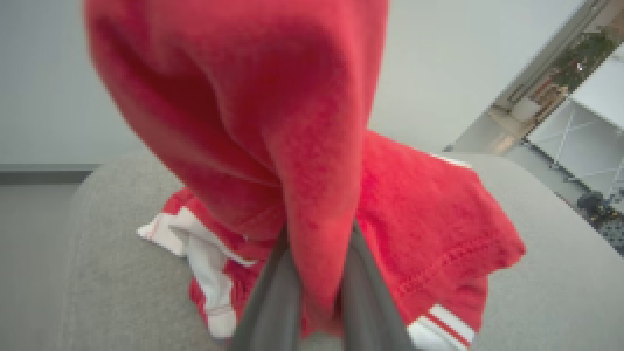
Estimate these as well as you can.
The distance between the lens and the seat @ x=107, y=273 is 0.16 m.
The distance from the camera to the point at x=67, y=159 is 0.47 m.
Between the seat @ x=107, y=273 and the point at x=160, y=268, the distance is 0.03 m.
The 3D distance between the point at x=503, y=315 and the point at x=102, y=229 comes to 0.36 m.
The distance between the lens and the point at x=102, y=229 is 0.18 m.
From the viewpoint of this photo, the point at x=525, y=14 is 0.67 m away.
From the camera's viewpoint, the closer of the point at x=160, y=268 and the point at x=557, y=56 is the point at x=160, y=268.
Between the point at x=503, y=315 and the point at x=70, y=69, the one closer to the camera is the point at x=503, y=315.
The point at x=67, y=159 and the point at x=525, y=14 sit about 1.22 m from each other.
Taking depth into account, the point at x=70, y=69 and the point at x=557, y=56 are 4.94 m apart.
